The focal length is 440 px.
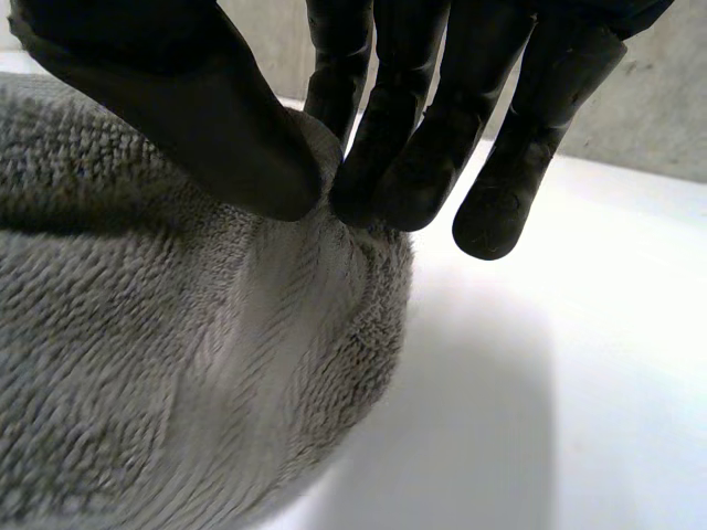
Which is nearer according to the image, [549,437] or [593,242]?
[549,437]

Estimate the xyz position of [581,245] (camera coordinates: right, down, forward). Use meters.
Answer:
(0.166, -0.011, 0.310)

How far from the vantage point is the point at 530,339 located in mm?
211

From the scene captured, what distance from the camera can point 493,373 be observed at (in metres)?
0.188

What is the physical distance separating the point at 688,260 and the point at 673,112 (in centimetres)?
26.7

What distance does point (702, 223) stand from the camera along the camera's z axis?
37.6 centimetres

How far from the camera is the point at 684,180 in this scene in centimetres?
50.2

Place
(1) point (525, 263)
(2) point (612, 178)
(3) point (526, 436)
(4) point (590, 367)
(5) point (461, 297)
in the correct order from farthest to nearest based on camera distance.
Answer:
1. (2) point (612, 178)
2. (1) point (525, 263)
3. (5) point (461, 297)
4. (4) point (590, 367)
5. (3) point (526, 436)

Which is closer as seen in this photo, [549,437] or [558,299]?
[549,437]

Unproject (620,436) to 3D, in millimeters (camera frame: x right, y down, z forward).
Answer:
(105, 68, 167)

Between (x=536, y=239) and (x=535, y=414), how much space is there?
0.172 m

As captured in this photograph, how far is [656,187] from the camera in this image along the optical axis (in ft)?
1.525

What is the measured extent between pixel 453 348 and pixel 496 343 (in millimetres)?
23

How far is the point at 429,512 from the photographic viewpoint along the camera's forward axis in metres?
0.133

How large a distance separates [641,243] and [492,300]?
17.0 centimetres

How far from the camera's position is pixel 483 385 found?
181 mm

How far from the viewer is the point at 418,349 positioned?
0.196m

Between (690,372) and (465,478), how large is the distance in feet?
0.448

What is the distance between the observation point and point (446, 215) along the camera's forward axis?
0.331 metres

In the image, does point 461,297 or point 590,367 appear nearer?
point 590,367

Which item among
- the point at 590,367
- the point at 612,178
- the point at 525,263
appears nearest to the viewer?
the point at 590,367

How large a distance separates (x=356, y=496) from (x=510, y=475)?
0.055m

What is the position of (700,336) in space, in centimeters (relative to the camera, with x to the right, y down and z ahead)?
(18.7, 4.0, 22.9)
